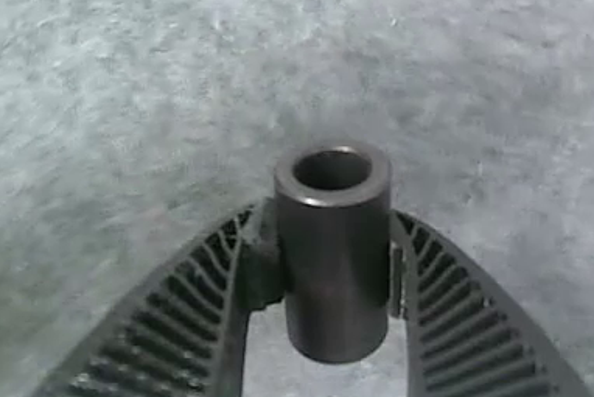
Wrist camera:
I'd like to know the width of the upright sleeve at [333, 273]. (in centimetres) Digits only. 2.6
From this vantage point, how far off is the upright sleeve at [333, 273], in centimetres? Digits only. 12.1
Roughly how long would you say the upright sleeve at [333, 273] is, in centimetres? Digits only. 4.0
